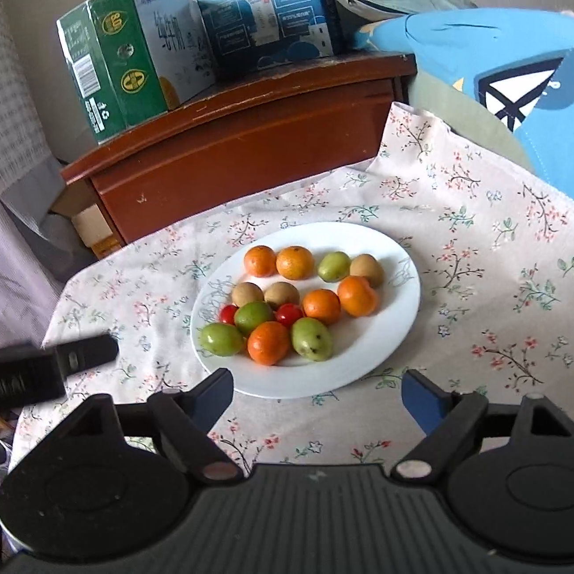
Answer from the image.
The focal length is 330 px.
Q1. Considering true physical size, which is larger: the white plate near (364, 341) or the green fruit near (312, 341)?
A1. The white plate

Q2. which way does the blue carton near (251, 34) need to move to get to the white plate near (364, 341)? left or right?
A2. Right

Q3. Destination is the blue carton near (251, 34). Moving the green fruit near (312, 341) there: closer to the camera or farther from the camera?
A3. Farther

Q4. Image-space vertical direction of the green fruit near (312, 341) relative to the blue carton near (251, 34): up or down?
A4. Down

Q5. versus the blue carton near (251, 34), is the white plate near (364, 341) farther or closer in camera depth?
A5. Closer

